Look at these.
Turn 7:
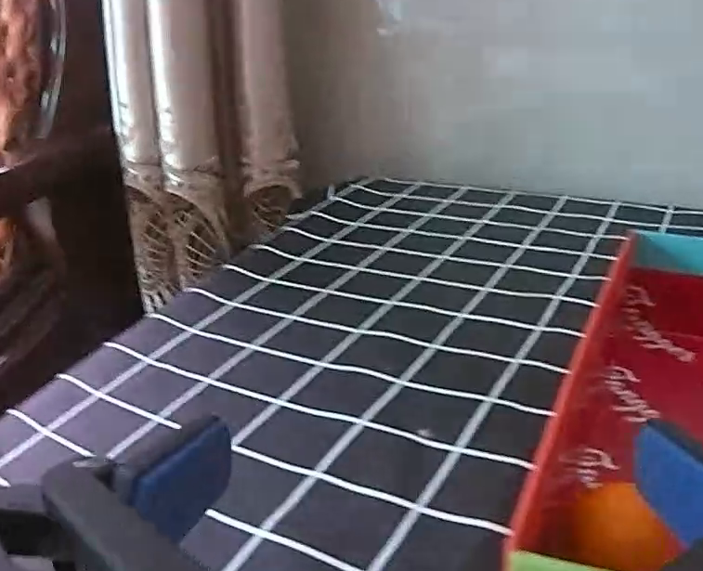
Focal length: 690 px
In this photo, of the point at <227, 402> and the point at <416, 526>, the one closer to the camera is the point at <416, 526>.
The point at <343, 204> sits 59.3 cm from the camera.
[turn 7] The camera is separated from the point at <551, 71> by 57.0 cm.
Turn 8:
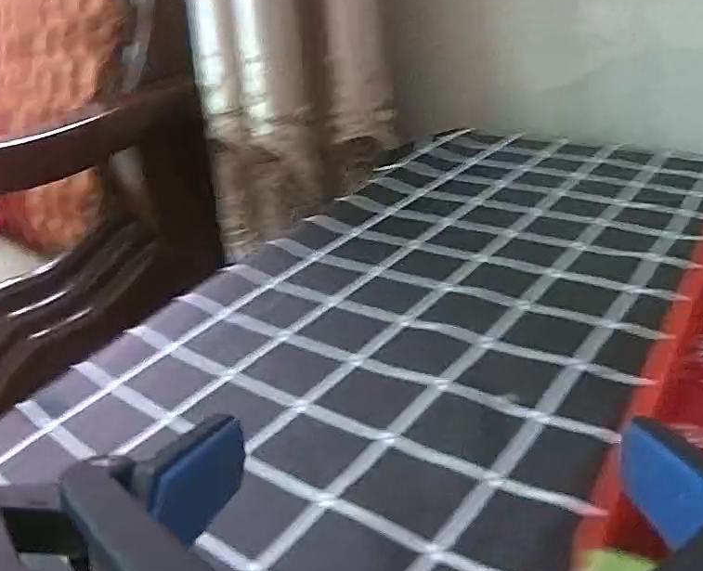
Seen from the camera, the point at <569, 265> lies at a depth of 36.8 cm.
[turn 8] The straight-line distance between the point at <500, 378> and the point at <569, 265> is 11.1 cm.
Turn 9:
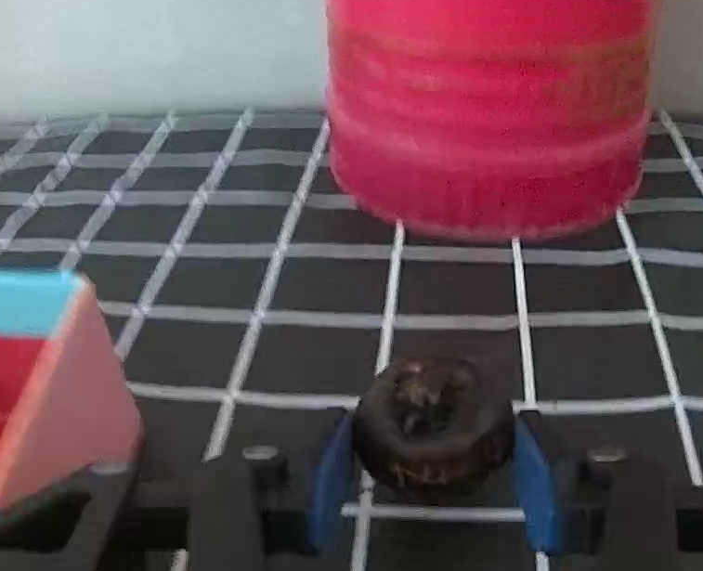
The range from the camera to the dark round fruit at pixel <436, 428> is 13.2 cm.
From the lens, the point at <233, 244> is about 27.6 cm away.
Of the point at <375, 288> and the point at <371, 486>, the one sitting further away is the point at <375, 288>.
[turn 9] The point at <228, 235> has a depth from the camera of 28.3 cm.
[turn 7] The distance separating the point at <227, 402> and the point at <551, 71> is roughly 41.4 cm.
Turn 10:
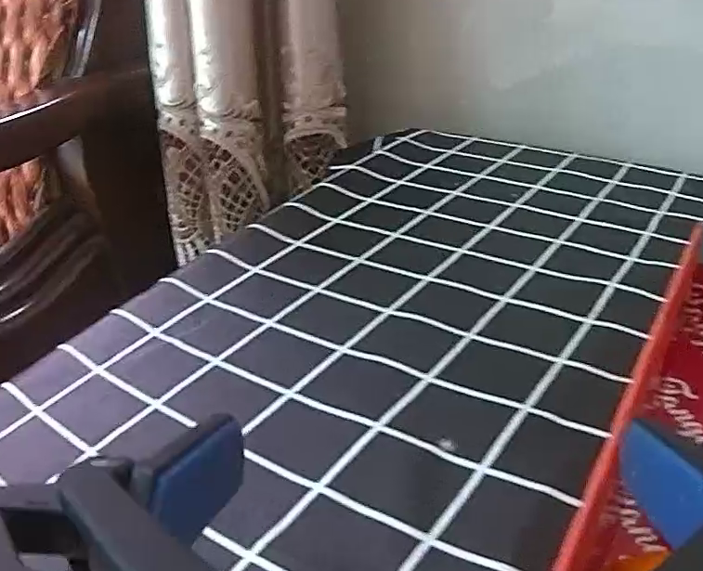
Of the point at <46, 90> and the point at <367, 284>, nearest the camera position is the point at <367, 284>.
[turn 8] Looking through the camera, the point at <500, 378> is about 28.7 cm away.
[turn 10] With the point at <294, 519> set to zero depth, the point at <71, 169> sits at 44.7 cm.
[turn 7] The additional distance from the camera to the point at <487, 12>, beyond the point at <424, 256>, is 10.3 cm.
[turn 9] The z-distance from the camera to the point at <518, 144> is 24.5 cm.
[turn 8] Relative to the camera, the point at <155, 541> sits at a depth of 7.6 cm.
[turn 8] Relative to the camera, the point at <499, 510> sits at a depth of 22.2 cm.
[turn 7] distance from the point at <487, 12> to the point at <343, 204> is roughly 21.7 cm
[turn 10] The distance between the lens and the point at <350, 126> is 69.0 cm.
